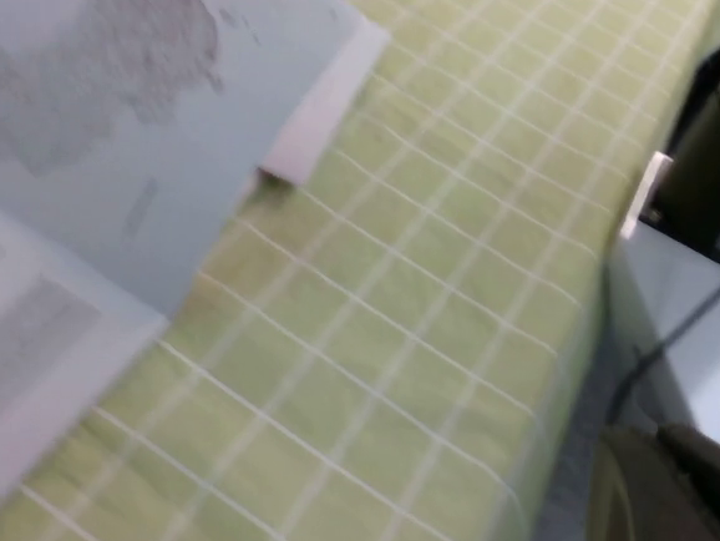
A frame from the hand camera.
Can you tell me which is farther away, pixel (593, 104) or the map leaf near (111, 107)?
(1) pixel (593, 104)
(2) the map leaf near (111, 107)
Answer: 1
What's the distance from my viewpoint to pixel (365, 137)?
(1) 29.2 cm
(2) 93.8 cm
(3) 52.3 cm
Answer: 3
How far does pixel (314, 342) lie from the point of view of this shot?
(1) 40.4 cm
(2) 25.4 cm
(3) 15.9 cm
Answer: 1
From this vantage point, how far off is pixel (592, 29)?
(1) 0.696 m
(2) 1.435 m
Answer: 1
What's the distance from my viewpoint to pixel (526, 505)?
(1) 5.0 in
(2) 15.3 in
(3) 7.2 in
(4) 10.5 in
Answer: 2
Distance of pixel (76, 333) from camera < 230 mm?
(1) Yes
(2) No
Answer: 2
